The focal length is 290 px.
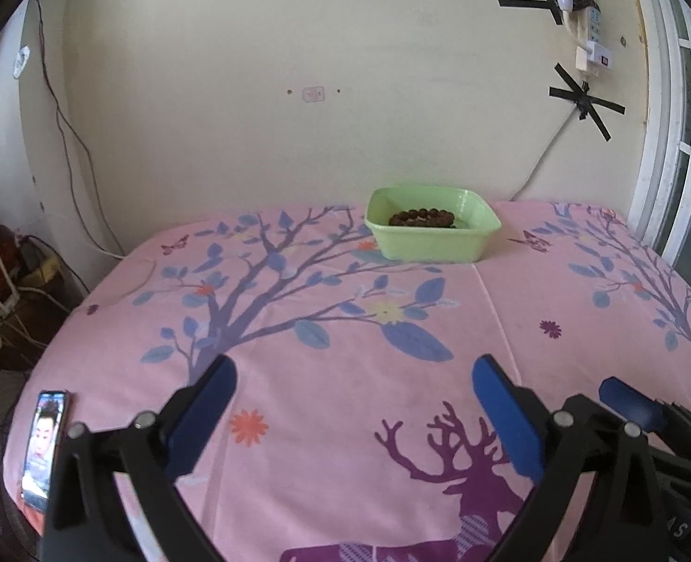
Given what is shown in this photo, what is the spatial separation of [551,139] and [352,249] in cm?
43.4

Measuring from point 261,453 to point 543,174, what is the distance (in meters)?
0.607

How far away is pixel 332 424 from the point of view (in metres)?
0.195

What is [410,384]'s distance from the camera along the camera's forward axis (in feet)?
0.714

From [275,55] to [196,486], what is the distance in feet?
1.764

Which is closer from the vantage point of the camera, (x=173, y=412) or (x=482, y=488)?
(x=173, y=412)

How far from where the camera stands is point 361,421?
0.641 ft

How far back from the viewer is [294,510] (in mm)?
143

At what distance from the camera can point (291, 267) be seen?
0.368 metres

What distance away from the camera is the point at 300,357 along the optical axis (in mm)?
249

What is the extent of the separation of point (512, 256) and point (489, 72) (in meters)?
0.308

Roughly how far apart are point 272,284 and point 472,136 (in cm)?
39.7

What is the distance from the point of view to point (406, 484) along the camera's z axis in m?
0.153

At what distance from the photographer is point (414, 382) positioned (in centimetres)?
21.8

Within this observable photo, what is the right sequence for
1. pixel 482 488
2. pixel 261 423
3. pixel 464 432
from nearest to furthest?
1. pixel 482 488
2. pixel 464 432
3. pixel 261 423

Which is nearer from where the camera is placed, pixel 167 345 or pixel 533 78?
pixel 167 345

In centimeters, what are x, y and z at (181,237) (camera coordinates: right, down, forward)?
(-31.7, -8.3, 48.7)

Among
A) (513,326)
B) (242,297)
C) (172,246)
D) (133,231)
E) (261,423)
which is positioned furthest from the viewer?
(133,231)

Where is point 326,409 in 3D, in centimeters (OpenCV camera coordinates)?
(-1.5, 9.9, 20.6)

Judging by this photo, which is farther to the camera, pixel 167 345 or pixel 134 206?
pixel 134 206

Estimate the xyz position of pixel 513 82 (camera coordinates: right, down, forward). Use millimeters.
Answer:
(282, -338, 339)

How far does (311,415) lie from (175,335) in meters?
0.186

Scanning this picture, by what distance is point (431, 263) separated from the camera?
0.350 m
